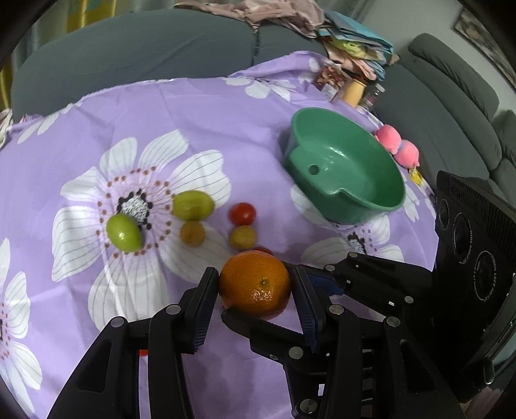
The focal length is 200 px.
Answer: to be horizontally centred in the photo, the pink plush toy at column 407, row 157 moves left.
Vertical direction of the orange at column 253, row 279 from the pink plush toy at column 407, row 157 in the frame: down
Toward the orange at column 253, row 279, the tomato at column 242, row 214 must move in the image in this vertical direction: down.
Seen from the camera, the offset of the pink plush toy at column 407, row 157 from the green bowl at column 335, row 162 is 33.6 cm to the right, 9.4 cm up and 14.1 cm forward.
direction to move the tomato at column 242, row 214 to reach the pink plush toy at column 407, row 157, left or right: right
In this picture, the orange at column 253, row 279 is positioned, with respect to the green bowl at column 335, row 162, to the left.
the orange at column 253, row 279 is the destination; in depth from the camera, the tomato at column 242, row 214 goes closer
